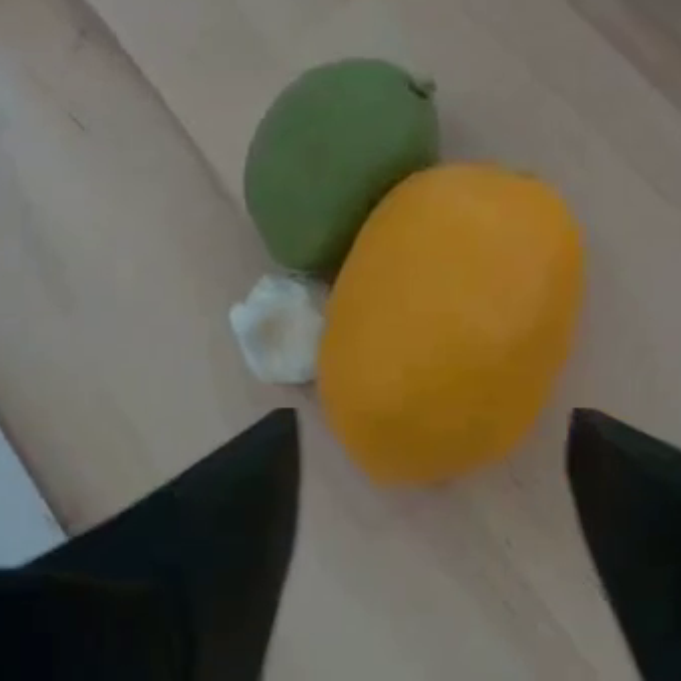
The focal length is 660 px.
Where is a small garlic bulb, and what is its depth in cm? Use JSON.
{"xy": [276, 330], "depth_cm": 18.2}
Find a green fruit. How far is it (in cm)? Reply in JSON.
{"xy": [336, 151], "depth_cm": 16.3}
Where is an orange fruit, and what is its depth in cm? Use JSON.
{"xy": [448, 320], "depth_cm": 13.5}
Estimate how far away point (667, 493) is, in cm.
7.6
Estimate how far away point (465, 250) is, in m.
0.14
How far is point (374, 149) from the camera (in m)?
0.17
